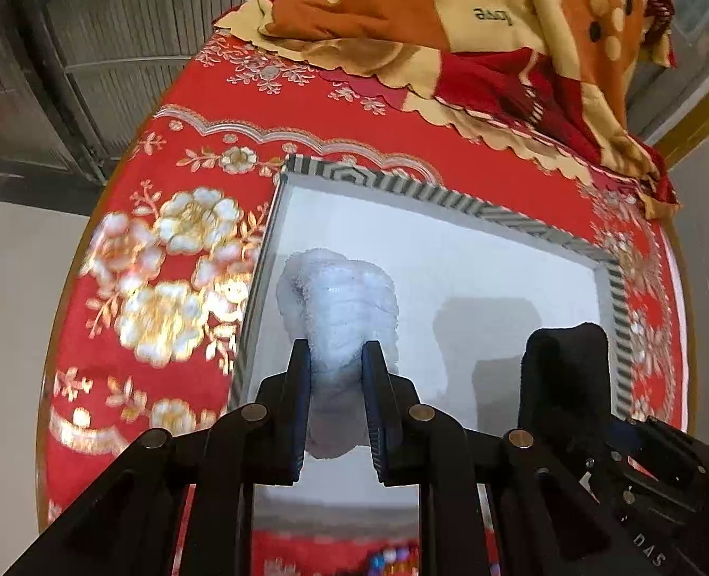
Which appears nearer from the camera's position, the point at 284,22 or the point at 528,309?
the point at 528,309

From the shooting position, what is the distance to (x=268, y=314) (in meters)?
0.20

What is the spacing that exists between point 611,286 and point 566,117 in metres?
0.25

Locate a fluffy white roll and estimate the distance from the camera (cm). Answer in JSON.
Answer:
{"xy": [339, 304], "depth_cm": 11.8}

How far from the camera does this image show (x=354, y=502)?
179mm

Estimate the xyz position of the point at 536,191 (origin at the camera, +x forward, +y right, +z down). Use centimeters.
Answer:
(30.3, 19.7, -10.1)

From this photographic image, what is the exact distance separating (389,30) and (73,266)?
15.13 inches

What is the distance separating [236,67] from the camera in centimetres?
26.6

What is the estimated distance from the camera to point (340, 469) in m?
0.18

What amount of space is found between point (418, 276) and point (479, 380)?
8.9 cm

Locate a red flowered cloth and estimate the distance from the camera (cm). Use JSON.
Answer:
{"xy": [169, 267], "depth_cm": 19.8}

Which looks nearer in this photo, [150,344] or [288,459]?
[288,459]

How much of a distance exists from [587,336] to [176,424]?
24.4 centimetres

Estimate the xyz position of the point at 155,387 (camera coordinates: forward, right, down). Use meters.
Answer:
(0.174, -0.125, 0.065)

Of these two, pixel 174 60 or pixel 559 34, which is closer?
pixel 559 34

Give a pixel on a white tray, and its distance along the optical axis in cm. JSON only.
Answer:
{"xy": [472, 240], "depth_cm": 25.4}

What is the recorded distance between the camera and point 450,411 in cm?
21.0

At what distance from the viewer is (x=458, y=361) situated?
221 millimetres

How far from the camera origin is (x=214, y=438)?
0.07 meters

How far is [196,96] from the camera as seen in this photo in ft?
0.78
